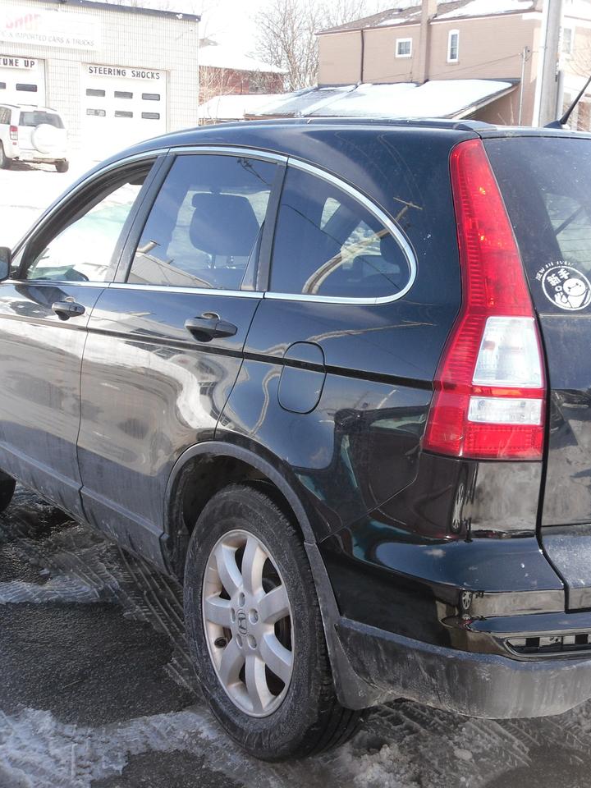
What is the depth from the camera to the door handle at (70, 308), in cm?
344.4
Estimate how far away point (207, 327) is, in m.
2.666
